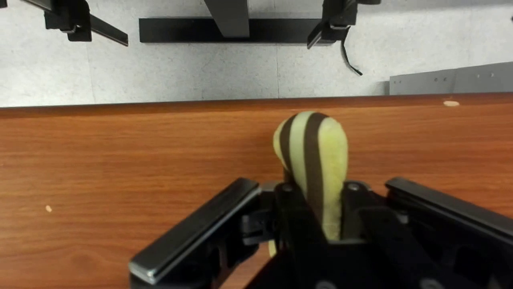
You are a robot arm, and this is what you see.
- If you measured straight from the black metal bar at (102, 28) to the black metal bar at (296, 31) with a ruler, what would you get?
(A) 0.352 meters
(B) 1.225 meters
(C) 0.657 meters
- (C) 0.657 meters
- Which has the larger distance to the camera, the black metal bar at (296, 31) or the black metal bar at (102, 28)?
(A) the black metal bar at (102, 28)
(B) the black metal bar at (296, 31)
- (B) the black metal bar at (296, 31)
